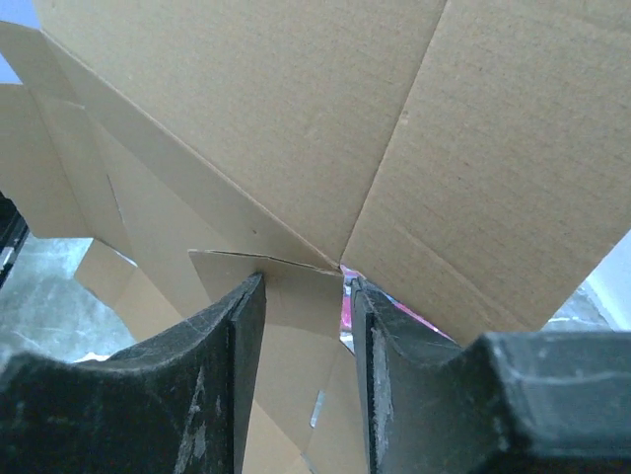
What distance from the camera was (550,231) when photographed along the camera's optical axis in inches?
3.26

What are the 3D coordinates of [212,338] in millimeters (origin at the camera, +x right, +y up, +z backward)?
(-24, -23, -85)

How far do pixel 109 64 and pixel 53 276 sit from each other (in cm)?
34.4

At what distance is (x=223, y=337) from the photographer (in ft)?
0.300

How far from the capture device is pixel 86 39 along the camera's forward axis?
205mm

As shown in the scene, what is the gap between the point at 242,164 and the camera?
0.152 m

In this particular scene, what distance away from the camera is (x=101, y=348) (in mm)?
391

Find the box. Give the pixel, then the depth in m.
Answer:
[297,99], 0.121 m

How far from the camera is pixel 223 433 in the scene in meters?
0.087

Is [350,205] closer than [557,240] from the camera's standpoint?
No

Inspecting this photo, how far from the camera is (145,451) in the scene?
0.186 feet

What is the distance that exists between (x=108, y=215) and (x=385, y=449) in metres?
0.367

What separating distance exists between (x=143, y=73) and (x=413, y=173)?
0.473 ft

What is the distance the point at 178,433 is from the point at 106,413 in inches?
0.76

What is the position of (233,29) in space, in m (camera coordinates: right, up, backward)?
(-0.030, 0.069, -0.130)

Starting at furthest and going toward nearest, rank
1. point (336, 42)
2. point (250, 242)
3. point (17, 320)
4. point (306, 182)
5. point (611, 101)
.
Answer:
point (17, 320) → point (250, 242) → point (306, 182) → point (336, 42) → point (611, 101)

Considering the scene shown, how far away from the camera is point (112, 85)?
0.668 feet
